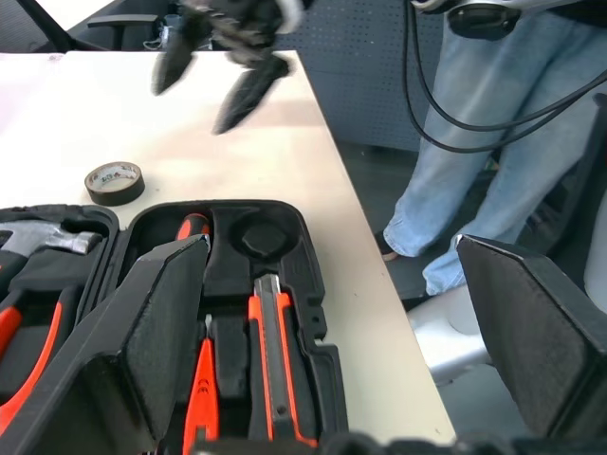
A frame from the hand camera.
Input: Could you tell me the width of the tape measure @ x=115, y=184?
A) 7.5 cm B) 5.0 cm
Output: B
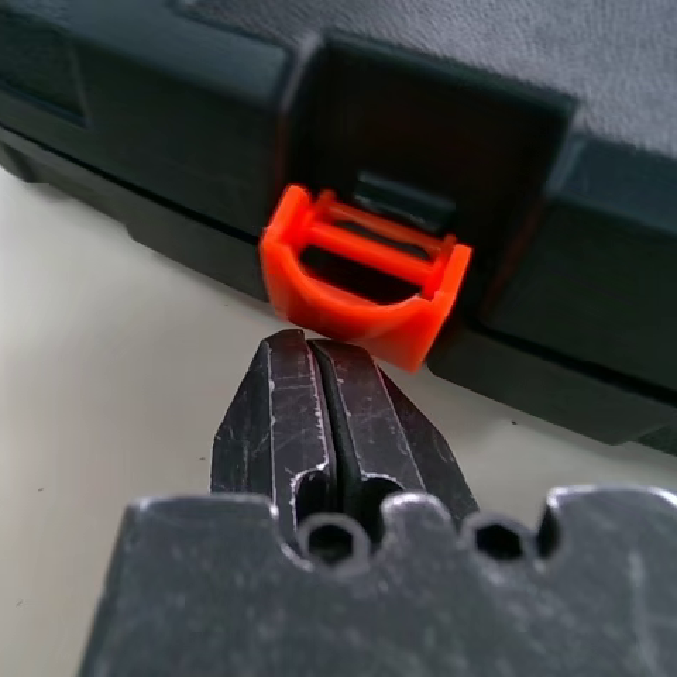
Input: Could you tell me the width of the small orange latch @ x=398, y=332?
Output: 2.0 cm
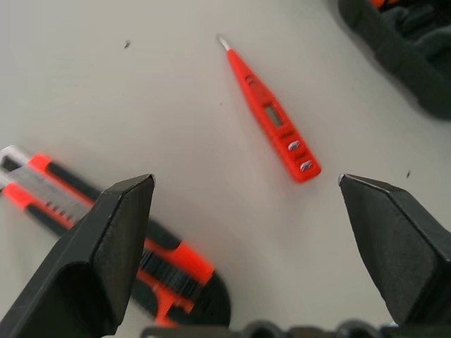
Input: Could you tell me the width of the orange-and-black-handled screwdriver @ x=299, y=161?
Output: 1.7 cm
